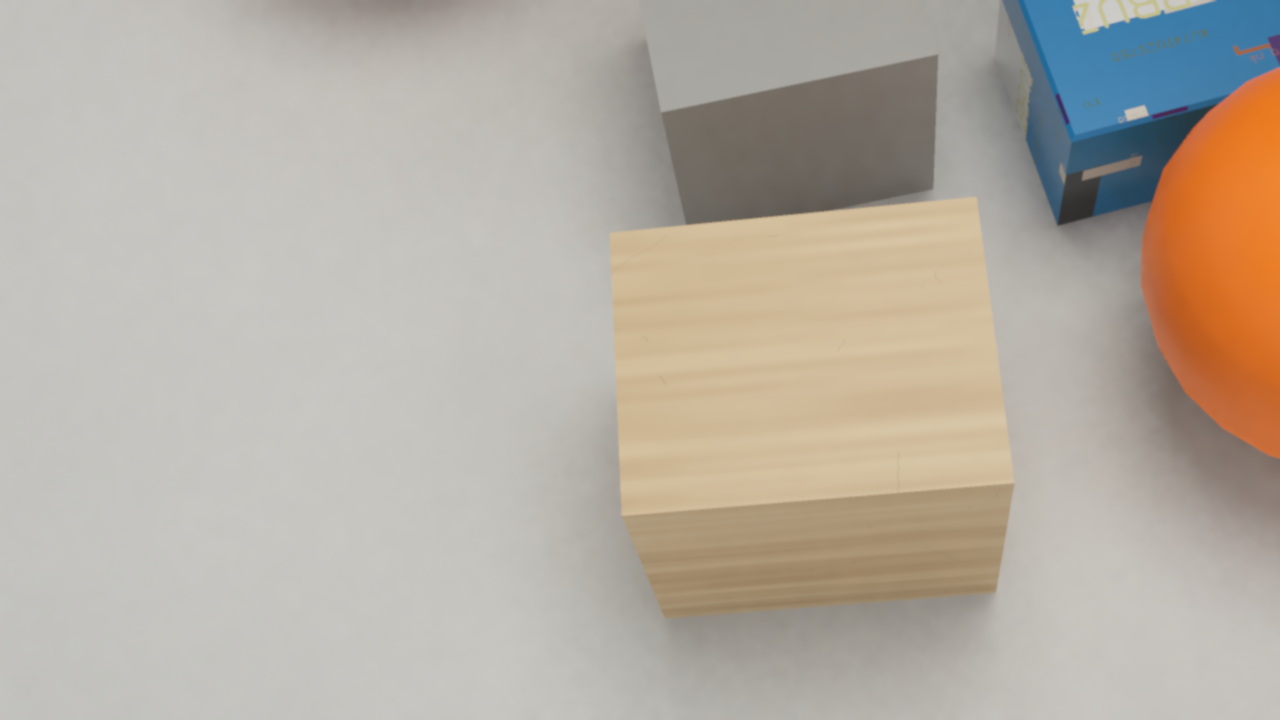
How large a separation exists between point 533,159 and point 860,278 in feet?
0.338

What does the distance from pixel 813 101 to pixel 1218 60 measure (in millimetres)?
71

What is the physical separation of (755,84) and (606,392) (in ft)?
0.222

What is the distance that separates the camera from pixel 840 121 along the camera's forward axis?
13.12 inches

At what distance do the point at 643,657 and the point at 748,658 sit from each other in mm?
19

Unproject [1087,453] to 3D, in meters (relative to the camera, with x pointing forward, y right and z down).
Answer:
(0.337, 0.080, 0.017)

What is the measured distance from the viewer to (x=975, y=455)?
0.918 feet

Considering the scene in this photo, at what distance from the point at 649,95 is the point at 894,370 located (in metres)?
0.113

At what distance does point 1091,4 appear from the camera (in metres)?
0.336

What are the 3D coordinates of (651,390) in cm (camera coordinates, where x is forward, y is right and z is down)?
(29.0, 0.2, 0.5)

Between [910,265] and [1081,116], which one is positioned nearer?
[910,265]

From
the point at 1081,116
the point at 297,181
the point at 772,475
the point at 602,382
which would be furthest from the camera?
the point at 297,181

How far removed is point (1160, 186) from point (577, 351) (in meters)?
0.111

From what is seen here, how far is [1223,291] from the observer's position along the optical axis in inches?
11.50

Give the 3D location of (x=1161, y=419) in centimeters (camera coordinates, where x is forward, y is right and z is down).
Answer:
(33.8, 9.3, 1.1)

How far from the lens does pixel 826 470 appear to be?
0.282 meters

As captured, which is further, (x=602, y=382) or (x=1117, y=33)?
(x=602, y=382)

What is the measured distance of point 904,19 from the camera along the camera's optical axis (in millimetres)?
322

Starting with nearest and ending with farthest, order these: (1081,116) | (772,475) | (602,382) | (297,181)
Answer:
(772,475) < (1081,116) < (602,382) < (297,181)

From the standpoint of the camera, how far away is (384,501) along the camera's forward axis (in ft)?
1.150

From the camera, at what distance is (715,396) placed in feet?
0.947

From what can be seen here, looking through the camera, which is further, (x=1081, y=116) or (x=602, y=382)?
(x=602, y=382)

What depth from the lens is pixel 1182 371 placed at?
1.015 ft
